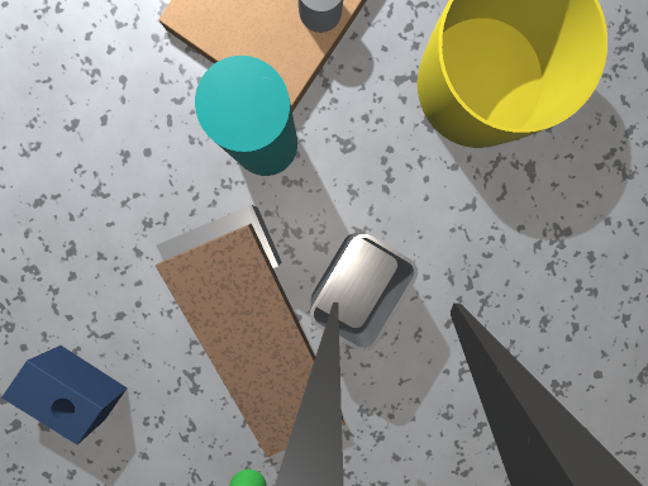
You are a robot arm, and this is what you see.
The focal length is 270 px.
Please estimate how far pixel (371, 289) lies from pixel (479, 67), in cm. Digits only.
20.1
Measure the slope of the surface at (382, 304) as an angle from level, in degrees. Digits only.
89
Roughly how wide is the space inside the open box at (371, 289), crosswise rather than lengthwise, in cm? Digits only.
4.7
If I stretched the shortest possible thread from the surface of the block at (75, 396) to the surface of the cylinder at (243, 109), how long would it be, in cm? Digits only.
20.6
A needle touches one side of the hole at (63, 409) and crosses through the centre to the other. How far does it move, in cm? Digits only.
1.7
